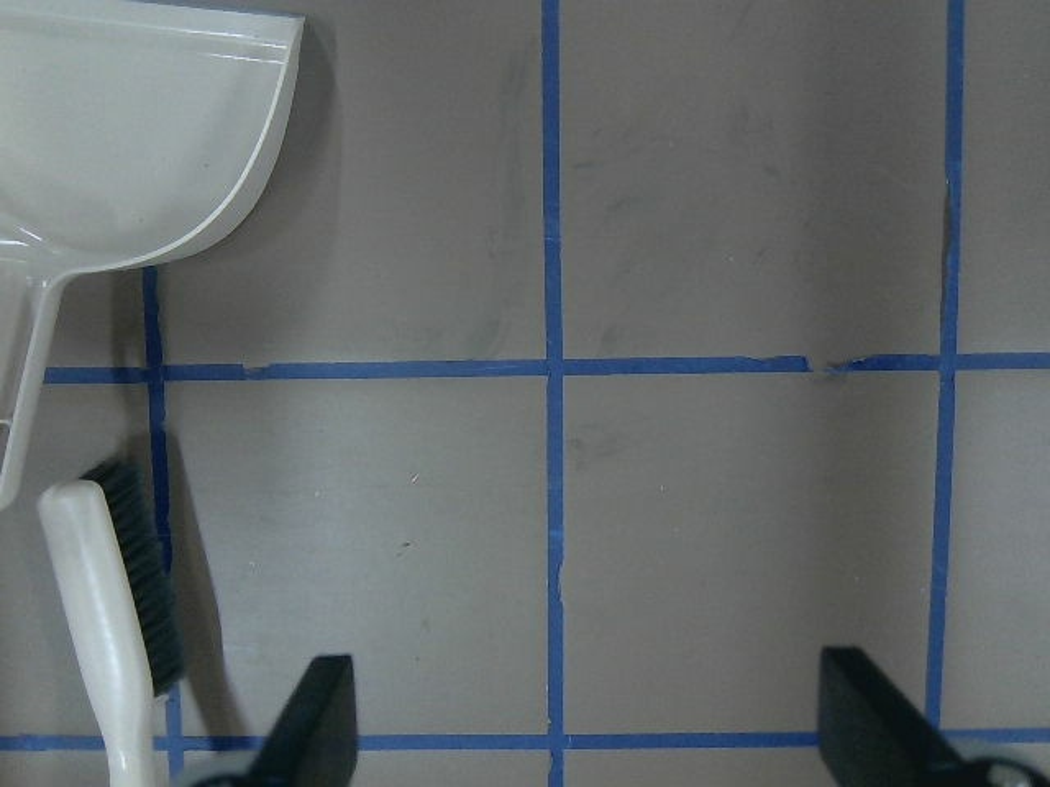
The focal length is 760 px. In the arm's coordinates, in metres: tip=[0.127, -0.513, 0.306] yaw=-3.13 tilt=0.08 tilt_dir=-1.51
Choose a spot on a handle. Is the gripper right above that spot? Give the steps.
Handle: at (74, 512)
Going straight down, the gripper lands at: (555, 478)
Offset right in the image ≈ -0.262 m
Offset up in the image ≈ -0.005 m
Image right, in the arm's axes = (cos(yaw), sin(yaw)) = (cos(-3.13), sin(-3.13)) = (-1.000, -0.012)
Image up, in the arm's axes = (-sin(yaw), cos(yaw)) = (0.012, -1.000)
Move = offset right × image right + offset up × image up = -0.262 × (-1.000, -0.012) + (-0.005) × (0.012, -1.000) = (0.262, 0.008) m
Goal = tip + move = (0.127, -0.513) + (0.262, 0.008) = (0.389, -0.505) m
Distance to move = √(0.262² + 0.008²) = 0.262 m
Lined up (within 0.02 m)? 0.262 ≥ 0.02, so no
